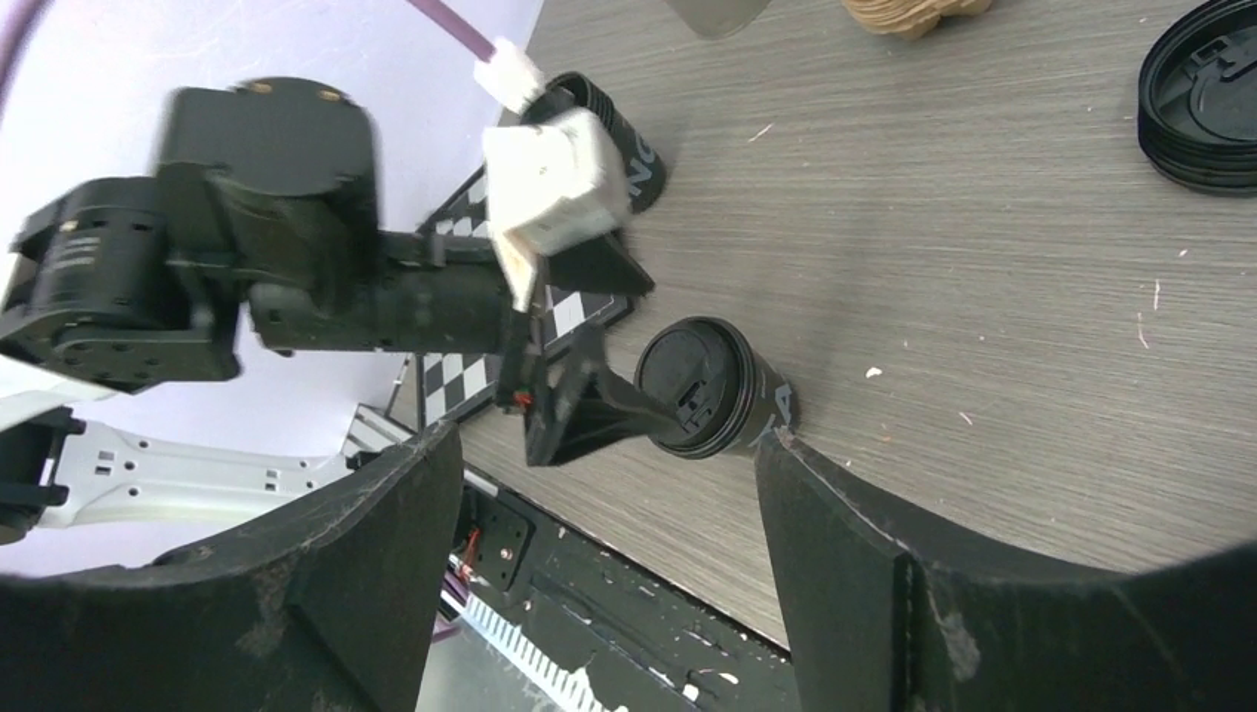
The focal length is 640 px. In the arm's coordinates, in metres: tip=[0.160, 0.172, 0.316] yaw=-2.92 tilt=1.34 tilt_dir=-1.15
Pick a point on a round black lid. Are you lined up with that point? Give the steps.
Round black lid: at (687, 377)
Spot straight below the gripper: (959, 550)
Error right in the image ≈ -0.111 m
Error up in the image ≈ 0.103 m
Image right, in the arm's axes = (cos(yaw), sin(yaw)) = (cos(-2.92), sin(-2.92)) = (-0.976, -0.220)
Image up, in the arm's axes = (-sin(yaw), cos(yaw)) = (0.220, -0.976)
Move = error right × image right + error up × image up = -0.111 × (-0.976, -0.220) + 0.103 × (0.220, -0.976) = (0.131, -0.076) m
Target = tip + move = (0.160, 0.172) + (0.131, -0.076) = (0.291, 0.096) m
Length of the move = √(0.131² + (-0.076)²) = 0.151 m
Lined up (within 0.02 m)? 0.151 ≥ 0.02, so no
